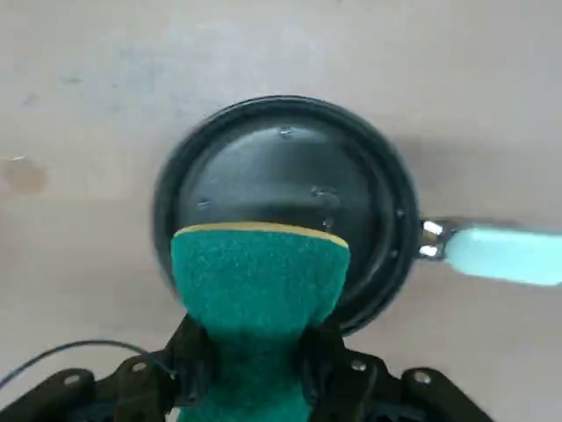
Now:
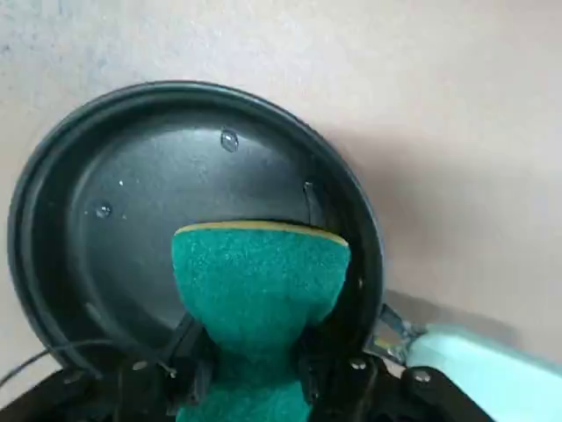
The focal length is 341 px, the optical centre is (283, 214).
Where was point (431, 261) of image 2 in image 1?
[448, 185]
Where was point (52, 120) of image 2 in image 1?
[157, 149]
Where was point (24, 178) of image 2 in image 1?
[158, 191]
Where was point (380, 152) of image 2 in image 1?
[394, 116]
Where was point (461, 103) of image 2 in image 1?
[442, 68]
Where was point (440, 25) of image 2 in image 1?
[416, 19]
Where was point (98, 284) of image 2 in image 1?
hidden
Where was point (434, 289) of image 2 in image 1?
[455, 206]
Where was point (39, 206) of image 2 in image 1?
[168, 209]
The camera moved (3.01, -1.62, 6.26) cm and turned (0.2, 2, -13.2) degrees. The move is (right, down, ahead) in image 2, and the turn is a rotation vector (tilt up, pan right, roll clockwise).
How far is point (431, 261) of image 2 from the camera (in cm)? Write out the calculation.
Match in image 1: (448, 185)
Lens distortion: small
With the camera's turn undone = (448, 185) rotated by (-0.2, -2, 13.2) degrees = (436, 223)
Parallax in y = 223 - 261 = -38 px
Pixels from centre = 223 - 214 = 9 px
Depth = (focal length * move down - pixels from centre * move ahead) / parallax = (341 * (-1.62) - 9 * 6.26) / (-38) = (-552.42 - 56.34) / (-38) = -608.76 / (-38) = 16.0 cm
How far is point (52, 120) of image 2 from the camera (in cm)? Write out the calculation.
Match in image 1: (157, 149)
Lens distortion: small
With the camera's turn undone = (157, 149) rotated by (-0.2, -2, 13.2) degrees = (162, 121)
Parallax in x = 162 - 52 = 110 px
Pixels from centre = 162 - 283 = -121 px
Depth = (focal length * move right - pixels from centre * move ahead) / parallax = (341 * 3.01 - (-121) * 6.26) / 110 = (1026.41 - (-757.46)) / 110 = 1783.87 / 110 = 16.2 cm
